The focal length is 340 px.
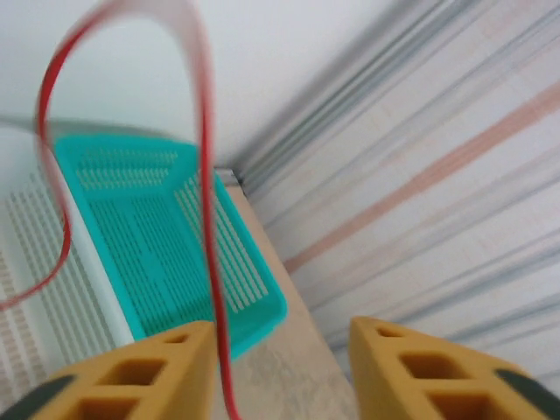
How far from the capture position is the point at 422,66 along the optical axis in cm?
66.3

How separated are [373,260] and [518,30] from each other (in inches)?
19.59

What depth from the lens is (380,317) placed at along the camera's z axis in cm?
75.4

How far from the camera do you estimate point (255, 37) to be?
55.3cm

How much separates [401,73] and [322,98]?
17.2cm

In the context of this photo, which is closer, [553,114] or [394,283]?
[553,114]

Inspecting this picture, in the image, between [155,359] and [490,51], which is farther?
[490,51]

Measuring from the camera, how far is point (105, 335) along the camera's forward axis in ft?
1.177

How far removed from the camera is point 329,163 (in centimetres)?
78.8

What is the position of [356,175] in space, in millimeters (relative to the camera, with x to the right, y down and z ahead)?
(177, -72, 756)

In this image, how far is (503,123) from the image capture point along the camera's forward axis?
0.603 metres

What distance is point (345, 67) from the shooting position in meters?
0.744

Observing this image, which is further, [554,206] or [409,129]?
[409,129]

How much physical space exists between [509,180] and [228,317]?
0.555 metres

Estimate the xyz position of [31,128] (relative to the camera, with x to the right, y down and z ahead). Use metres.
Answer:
(-0.345, -0.112, 0.474)

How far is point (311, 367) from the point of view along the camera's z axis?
675mm

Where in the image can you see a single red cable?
[208, 176]

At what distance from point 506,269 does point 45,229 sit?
73.4cm
